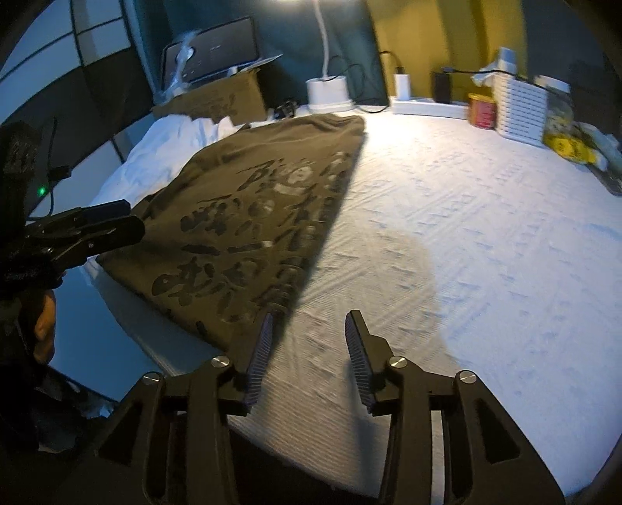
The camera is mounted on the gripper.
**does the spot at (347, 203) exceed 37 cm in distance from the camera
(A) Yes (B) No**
(B)

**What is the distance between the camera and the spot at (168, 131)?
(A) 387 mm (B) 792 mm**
(A)

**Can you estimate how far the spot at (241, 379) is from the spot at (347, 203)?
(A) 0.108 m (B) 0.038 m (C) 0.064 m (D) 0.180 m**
(D)

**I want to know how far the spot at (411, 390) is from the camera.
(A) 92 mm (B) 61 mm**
(B)

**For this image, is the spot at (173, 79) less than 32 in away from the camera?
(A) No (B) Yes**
(B)

